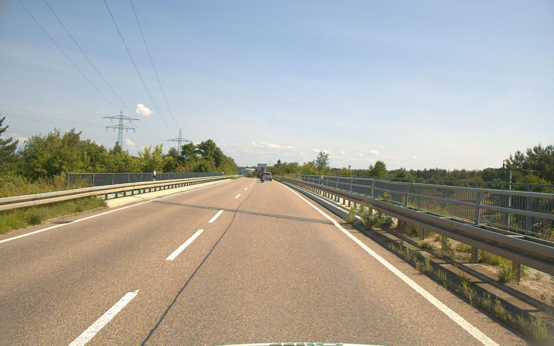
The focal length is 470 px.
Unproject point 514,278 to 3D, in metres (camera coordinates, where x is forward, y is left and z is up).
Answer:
(6.38, -3.19, -1.42)

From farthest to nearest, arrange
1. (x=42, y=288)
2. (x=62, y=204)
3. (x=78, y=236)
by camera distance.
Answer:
(x=62, y=204)
(x=78, y=236)
(x=42, y=288)

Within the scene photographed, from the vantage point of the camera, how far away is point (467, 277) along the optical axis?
266 inches

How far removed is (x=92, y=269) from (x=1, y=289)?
1.47 m

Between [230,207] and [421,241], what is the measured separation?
36.0 ft

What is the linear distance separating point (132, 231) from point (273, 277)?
6.23 m

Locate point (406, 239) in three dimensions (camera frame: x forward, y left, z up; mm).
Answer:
(10683, -2861, -1522)

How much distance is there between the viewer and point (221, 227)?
43.1ft

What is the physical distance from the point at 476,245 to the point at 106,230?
907cm

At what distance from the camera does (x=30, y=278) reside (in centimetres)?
676

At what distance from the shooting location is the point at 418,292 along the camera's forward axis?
20.5 feet

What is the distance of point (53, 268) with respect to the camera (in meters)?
7.53

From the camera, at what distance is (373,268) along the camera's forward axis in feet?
25.5

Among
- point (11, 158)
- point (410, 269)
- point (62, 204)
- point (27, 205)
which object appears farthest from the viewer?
point (11, 158)

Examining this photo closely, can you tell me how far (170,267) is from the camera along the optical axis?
25.4ft

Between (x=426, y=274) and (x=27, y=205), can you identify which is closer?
(x=426, y=274)

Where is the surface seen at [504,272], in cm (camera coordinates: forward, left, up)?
(660, -315, -138)

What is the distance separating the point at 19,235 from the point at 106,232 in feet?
6.45

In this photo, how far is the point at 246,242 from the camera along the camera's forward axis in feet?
34.2

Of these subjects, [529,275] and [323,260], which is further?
[323,260]

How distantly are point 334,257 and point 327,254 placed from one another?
0.96 feet

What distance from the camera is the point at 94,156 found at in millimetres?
56234

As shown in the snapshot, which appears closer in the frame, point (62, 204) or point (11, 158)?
point (62, 204)
